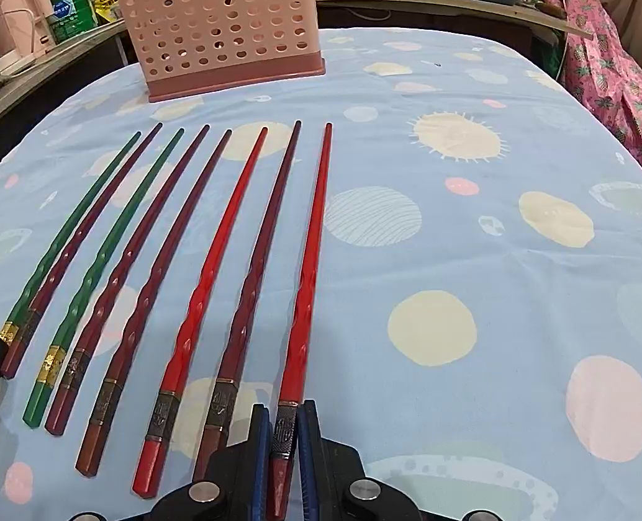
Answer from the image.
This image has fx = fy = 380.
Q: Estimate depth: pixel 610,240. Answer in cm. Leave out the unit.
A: 17.3
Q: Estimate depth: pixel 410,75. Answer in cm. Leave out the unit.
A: 33.1
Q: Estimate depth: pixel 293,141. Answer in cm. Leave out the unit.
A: 24.8
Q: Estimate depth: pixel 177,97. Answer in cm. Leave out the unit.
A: 35.7
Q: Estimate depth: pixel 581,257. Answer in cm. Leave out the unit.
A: 16.4
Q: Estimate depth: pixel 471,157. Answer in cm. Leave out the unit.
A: 22.6
